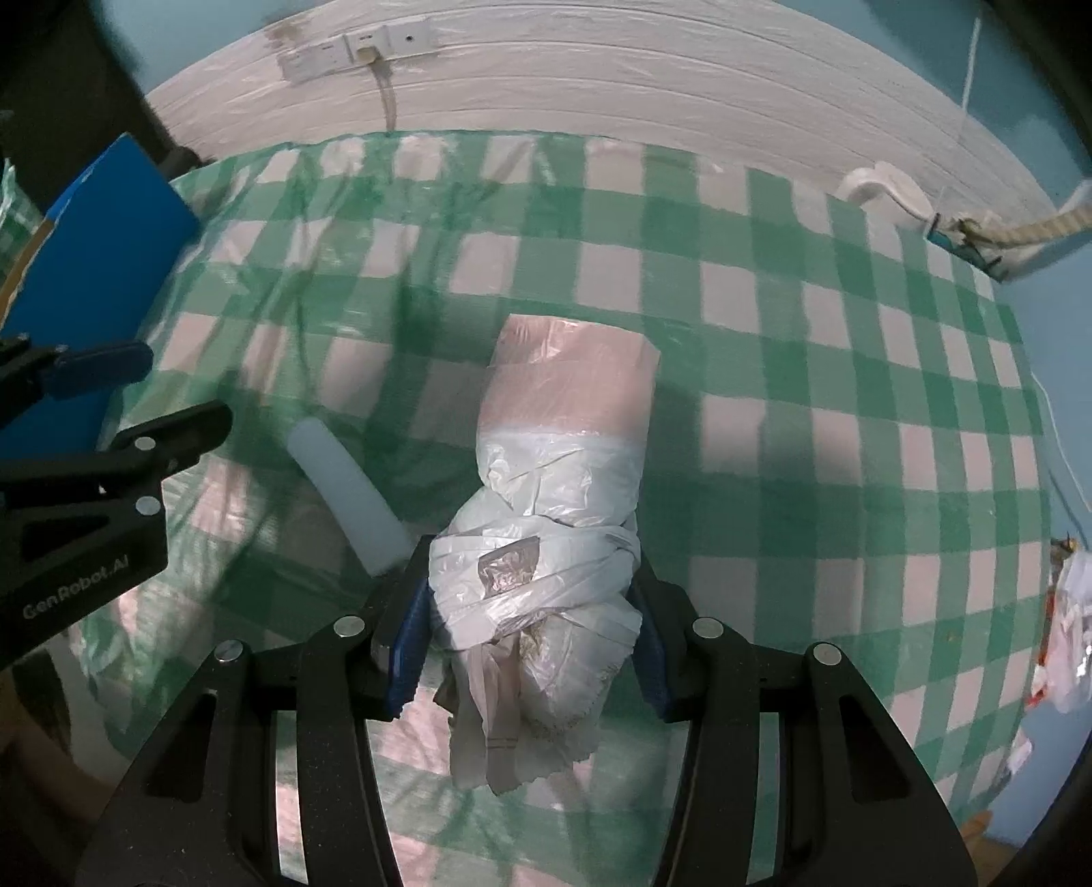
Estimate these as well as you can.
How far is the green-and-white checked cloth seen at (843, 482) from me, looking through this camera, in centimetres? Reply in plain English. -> Relative to the camera, the green-and-white checked cloth seen at (843, 482) sits at a depth of 15.1 cm.
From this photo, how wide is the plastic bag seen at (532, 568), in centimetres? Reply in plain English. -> To grasp the plastic bag seen at (532, 568), the gripper must open about 4.7 cm.
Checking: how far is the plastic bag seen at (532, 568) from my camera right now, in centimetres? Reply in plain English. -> From the lens, the plastic bag seen at (532, 568) is about 8.2 cm away.
